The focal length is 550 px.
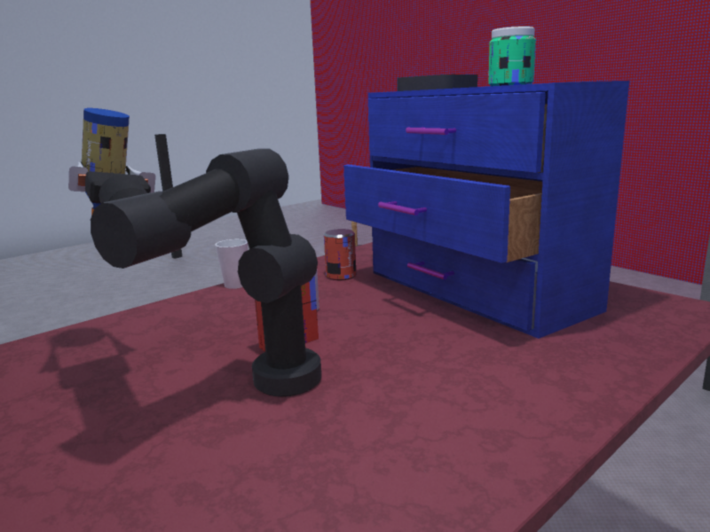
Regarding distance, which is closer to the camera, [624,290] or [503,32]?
[503,32]

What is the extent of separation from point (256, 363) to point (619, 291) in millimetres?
788

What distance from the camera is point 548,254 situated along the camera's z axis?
918 mm

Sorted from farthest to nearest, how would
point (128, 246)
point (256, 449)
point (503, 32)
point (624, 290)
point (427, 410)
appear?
point (624, 290), point (503, 32), point (427, 410), point (256, 449), point (128, 246)

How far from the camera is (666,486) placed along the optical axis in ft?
5.668

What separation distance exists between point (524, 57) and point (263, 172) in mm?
547

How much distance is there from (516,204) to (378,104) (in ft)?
1.470

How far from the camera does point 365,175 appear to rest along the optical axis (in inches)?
45.34

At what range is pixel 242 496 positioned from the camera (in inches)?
23.62

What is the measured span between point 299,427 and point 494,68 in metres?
0.718

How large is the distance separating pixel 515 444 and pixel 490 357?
0.769ft

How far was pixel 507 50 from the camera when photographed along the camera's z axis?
982 mm

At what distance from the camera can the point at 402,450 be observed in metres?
0.667

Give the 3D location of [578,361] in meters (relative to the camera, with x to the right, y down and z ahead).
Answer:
(0.352, 0.151, 0.870)

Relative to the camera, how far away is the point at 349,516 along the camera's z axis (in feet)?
1.856

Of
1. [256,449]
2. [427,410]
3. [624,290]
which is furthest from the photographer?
[624,290]

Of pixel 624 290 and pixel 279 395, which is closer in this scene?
pixel 279 395

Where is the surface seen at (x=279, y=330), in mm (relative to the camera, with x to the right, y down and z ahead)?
(-109, 92, 790)

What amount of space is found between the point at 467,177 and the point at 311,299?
1.516ft

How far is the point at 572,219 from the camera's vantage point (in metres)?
0.933

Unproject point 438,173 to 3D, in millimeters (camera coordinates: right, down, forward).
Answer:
(192, -212, 1259)

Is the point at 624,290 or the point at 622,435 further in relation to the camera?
the point at 624,290

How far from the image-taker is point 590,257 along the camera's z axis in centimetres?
98.8
